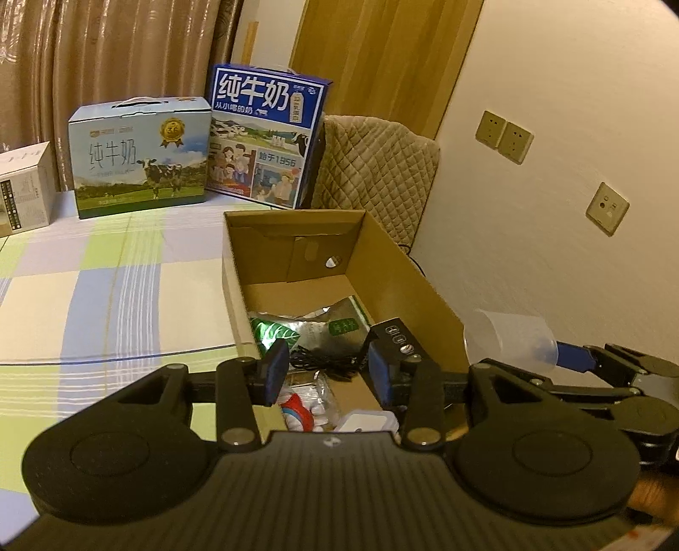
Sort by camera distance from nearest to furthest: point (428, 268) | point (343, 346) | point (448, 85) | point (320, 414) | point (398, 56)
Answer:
point (320, 414) < point (343, 346) < point (398, 56) < point (448, 85) < point (428, 268)

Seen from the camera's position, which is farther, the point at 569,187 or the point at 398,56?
the point at 398,56

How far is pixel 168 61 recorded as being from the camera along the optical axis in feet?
3.296

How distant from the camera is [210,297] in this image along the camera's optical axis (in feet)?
1.422

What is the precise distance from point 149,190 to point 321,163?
1.281ft

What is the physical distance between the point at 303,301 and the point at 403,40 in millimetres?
679

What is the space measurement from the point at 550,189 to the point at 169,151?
0.820 m

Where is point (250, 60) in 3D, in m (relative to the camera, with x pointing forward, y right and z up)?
(0.811, -0.256, 0.655)

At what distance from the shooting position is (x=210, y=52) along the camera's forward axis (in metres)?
1.056

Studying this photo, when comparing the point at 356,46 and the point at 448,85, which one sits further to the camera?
the point at 448,85

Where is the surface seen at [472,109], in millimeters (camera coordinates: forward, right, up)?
(754, 397, 455)

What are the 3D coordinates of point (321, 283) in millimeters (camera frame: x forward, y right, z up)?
(511, -18, -22)

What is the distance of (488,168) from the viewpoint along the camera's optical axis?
29.61 inches

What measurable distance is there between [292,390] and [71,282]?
377mm

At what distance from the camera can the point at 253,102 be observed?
1.725ft

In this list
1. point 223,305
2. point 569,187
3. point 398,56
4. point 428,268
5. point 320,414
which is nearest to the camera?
point 320,414

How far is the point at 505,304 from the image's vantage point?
0.760m

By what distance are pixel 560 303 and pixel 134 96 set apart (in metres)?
1.729

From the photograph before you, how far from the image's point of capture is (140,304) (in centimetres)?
38.5

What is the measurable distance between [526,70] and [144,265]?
0.943 meters

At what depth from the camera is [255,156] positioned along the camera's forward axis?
59.3cm

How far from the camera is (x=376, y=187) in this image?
836mm

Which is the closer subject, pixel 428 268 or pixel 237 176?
pixel 237 176
